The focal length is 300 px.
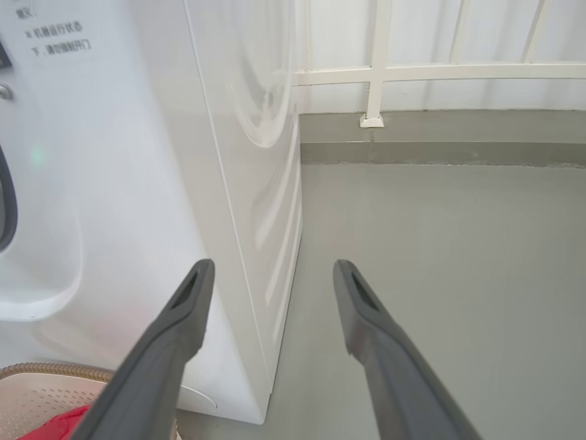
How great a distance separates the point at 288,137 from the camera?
0.473 metres

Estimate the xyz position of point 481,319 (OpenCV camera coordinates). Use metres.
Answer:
(0.332, 0.176, 0.540)

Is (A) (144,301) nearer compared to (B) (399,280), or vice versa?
(A) (144,301)

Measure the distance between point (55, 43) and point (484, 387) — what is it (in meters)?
0.600

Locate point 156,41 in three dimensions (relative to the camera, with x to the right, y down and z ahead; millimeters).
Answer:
(-57, -75, 125)

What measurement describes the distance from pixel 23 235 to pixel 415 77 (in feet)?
3.641

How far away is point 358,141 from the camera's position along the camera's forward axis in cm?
100.2

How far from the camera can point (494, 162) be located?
0.957 metres

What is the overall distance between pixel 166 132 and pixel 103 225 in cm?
8.4

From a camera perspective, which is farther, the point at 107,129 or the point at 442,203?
the point at 442,203

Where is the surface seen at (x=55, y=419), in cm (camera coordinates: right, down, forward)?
(-32.6, 27.3, 34.9)

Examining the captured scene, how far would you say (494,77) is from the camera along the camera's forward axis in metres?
0.969

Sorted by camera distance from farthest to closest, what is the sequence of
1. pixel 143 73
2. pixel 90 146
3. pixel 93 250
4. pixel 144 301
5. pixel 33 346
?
1. pixel 33 346
2. pixel 144 301
3. pixel 93 250
4. pixel 90 146
5. pixel 143 73

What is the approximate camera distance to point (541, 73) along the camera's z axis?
93.6 centimetres

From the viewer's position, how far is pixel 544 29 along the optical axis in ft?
3.030

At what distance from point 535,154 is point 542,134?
3.15 inches

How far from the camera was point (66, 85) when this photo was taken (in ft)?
0.413

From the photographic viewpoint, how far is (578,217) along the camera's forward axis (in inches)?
29.41

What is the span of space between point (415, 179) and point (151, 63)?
0.905m

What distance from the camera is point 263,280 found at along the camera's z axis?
0.344 m

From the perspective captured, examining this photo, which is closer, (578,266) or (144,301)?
(144,301)

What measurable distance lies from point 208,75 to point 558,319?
673 mm

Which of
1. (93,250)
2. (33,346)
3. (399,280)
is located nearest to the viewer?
(93,250)
